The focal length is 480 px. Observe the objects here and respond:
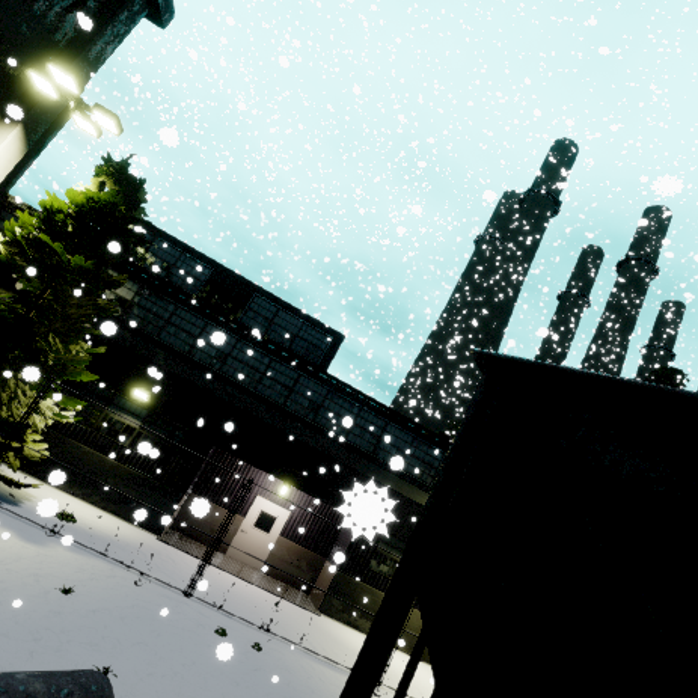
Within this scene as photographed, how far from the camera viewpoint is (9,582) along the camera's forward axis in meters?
7.95

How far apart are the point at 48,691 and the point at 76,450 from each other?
41.8 feet

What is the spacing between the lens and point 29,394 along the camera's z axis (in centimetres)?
1265

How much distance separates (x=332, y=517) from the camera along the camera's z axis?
1932cm

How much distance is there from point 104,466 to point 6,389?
477 centimetres

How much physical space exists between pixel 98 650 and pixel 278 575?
12100 millimetres

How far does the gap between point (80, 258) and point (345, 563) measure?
12.9m

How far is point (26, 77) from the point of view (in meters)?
14.7

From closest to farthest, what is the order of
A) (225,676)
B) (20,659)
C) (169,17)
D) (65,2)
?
(20,659) → (225,676) → (65,2) → (169,17)

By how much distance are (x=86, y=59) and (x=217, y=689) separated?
1757 centimetres

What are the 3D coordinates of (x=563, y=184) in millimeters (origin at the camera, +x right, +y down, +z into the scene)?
(3728, -2817, 8432)

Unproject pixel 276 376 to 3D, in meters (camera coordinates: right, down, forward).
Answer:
(-2.70, 1.10, 18.29)

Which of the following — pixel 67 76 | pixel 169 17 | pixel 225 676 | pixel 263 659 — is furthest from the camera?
pixel 169 17

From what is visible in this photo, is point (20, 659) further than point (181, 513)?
No

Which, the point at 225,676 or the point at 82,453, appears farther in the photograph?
the point at 82,453

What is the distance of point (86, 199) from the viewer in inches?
539

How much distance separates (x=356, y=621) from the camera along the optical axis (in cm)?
1676

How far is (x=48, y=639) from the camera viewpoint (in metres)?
6.79

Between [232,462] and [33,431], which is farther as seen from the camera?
[232,462]

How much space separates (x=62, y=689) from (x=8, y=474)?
12.0 m

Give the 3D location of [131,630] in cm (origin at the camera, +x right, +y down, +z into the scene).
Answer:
(-379, 496, 829)

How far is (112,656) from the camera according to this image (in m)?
7.14

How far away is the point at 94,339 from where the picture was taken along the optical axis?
17.1 metres
